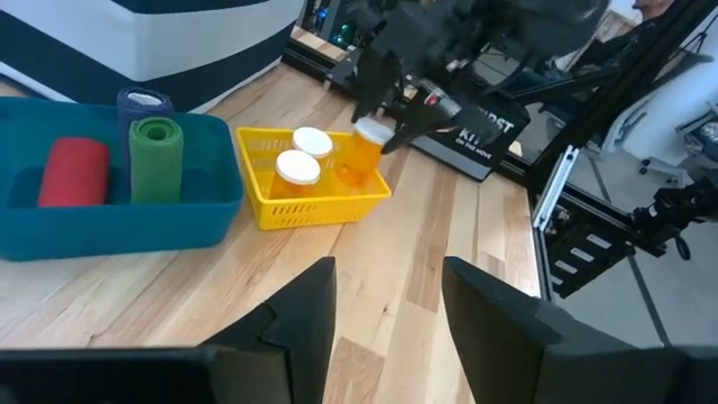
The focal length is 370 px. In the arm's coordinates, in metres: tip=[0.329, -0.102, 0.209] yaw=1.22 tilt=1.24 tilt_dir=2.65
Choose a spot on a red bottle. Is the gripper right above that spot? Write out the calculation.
Red bottle: at (72, 171)
Where the gripper would land: below the image
Gap right in the image: about -0.199 m
Gap up in the image: about 0.177 m
Image right, in the arm's axes = (cos(yaw), sin(yaw)) = (cos(1.22), sin(1.22)) = (0.344, 0.939)
Image up, in the arm's axes = (-sin(yaw), cos(yaw)) = (-0.939, 0.344)
Move = gap right * image right + gap up * image up = -0.199 * (0.344, 0.939) + 0.177 * (-0.939, 0.344) = (-0.235, -0.126) m
New position = tip + move = (0.329, -0.102) + (-0.235, -0.126) = (0.094, -0.228) m
Length of the move = sqrt((-0.235)^2 + (-0.126)^2) = 0.267 m
Lined up (within 0.02 m)? 0.267 >= 0.02, so no
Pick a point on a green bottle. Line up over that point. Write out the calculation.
Green bottle: at (155, 157)
Where the gripper would land: below the image
Gap right in the image: about -0.129 m
Gap up in the image: about 0.160 m
Image right, in the arm's axes = (cos(yaw), sin(yaw)) = (cos(1.22), sin(1.22)) = (0.344, 0.939)
Image up, in the arm's axes = (-sin(yaw), cos(yaw)) = (-0.939, 0.344)
Move = gap right * image right + gap up * image up = -0.129 * (0.344, 0.939) + 0.160 * (-0.939, 0.344) = (-0.195, -0.066) m
New position = tip + move = (0.329, -0.102) + (-0.195, -0.066) = (0.134, -0.168) m
Length of the move = sqrt((-0.195)^2 + (-0.066)^2) = 0.206 m
Lined up to begin with (within 0.02 m)? 0.206 >= 0.02, so no
